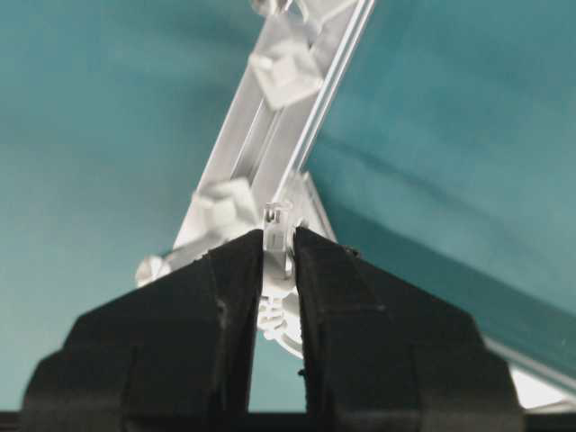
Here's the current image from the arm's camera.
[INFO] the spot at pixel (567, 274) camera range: 218 millimetres
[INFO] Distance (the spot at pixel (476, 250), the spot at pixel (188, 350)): 172 millimetres
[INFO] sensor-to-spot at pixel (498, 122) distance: 219 millimetres
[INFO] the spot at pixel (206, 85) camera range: 243 millimetres
